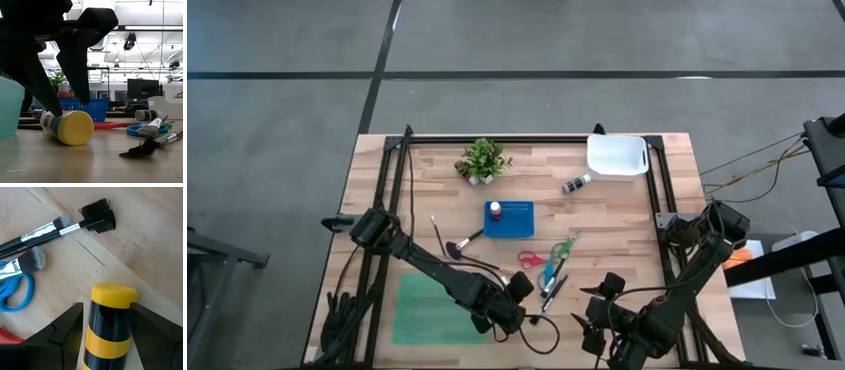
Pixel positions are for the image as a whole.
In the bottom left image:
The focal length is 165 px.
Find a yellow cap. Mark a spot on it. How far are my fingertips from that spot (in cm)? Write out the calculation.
Where the fingertips would meet: pixel (107, 308), depth ~ 11.0 cm
Yellow cap: pixel (112, 296), depth ~ 10.7 cm
Ahead = object depth - fingertip depth = 10.7 - 11.0 = -0.3 cm
Right of the fingertips ~ 0.3 cm
Down from the fingertips ~ -0.8 cm
Total distance = sqrt(ahead**2 + right**2 + down**2) = sqrt((-0.3)**2 + 0.3**2 + (-0.8)**2) = 0.9 cm
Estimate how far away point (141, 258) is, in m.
0.128
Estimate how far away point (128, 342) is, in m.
0.118
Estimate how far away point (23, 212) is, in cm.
16.4
